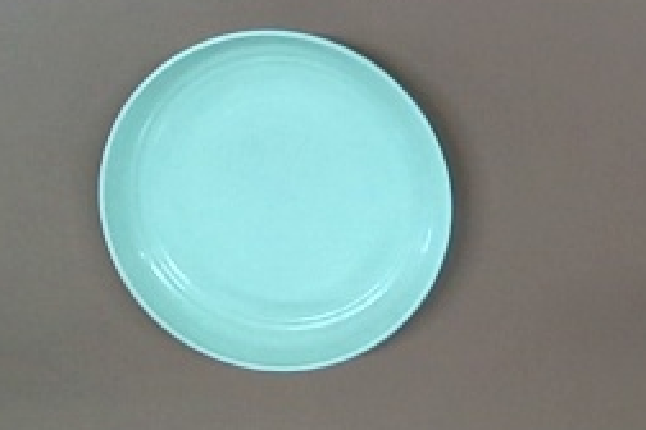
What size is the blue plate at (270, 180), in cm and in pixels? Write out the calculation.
Physical size ≈ 19.8 cm
Opposite edges: (101, 200), (449, 200)
Size in the image = 449 − 101 = 348 px
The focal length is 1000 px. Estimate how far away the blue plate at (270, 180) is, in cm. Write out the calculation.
Distance = focal length × physical size ÷ size in the image = 1000 × 19.8 ÷ 348 = 56.9 cm
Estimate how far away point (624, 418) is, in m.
0.605
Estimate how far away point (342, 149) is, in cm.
56.9
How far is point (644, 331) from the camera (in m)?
0.592
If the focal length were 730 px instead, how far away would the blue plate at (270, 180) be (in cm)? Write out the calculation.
Distance = focal length × physical size ÷ size in the image = 730 × 19.8 ÷ 348 = 41.5 cm
